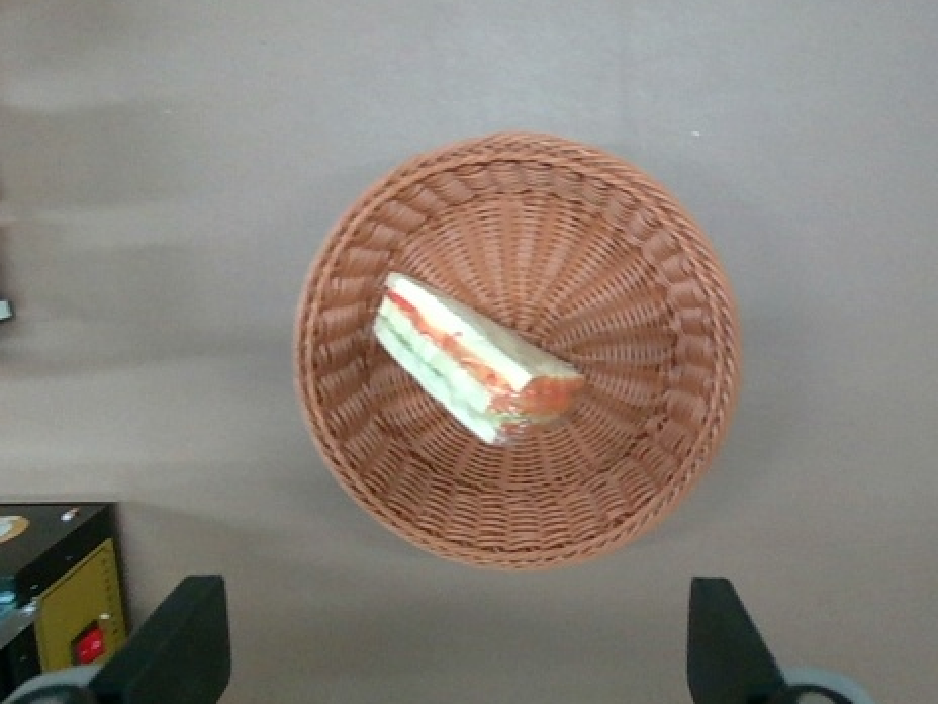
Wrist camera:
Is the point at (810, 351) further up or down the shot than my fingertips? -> up
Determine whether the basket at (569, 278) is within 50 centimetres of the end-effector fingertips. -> yes
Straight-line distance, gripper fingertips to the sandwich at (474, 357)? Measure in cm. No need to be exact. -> 30 centimetres
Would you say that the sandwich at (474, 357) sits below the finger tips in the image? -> no
